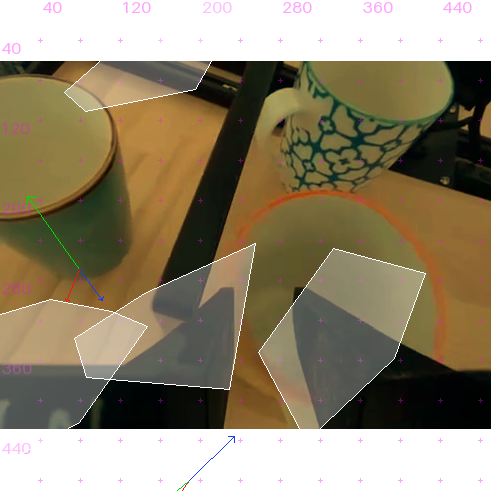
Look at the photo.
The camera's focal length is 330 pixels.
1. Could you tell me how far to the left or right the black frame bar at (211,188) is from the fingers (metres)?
left: 0.019 metres
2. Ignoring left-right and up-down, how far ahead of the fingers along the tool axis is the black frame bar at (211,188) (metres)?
0.006 metres
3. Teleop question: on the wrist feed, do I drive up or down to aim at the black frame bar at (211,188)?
up
